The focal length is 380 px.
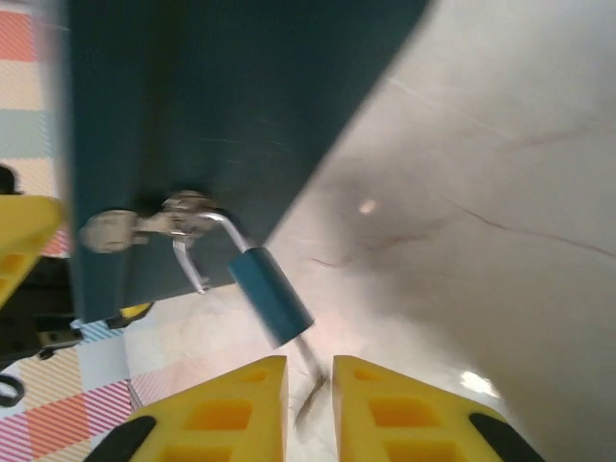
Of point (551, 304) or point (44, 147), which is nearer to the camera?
point (551, 304)

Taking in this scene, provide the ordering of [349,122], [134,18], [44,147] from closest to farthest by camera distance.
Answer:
1. [134,18]
2. [349,122]
3. [44,147]

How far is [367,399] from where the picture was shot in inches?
2.73

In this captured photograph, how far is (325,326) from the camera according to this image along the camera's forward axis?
0.139 m

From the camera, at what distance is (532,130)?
0.234 feet

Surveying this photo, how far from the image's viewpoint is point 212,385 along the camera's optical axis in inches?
2.96

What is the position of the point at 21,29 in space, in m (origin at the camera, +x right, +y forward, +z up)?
(-0.507, 0.676, 0.366)

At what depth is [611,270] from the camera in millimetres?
64

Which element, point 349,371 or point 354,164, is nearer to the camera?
point 349,371

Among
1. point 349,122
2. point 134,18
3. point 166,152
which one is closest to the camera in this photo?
point 134,18

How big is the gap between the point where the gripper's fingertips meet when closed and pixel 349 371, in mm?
16

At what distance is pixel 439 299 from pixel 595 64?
0.057 metres

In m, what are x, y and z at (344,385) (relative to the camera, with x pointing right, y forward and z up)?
(0.008, 0.074, -0.030)

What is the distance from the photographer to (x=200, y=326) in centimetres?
27.1

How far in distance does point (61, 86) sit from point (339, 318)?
0.335 feet

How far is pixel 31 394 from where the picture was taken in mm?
650

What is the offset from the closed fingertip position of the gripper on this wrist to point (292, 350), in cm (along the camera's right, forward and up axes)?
(-0.6, 7.0, -1.6)

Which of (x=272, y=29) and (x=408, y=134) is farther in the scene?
(x=408, y=134)

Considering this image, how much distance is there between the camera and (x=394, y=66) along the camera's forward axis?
9.7cm

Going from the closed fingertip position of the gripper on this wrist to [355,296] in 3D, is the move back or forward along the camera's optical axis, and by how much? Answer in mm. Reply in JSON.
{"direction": "forward", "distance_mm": 29}

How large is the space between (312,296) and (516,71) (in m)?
0.098

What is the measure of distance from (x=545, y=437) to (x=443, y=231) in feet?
0.156

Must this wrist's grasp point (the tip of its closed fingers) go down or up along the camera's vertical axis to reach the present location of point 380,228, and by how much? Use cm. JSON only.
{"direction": "up", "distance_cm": 3.6}

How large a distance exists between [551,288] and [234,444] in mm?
64

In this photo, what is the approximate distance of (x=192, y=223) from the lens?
0.368 feet

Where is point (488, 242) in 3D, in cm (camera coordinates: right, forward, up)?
(4.0, 8.2, -0.2)

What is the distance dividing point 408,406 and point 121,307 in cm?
12.5
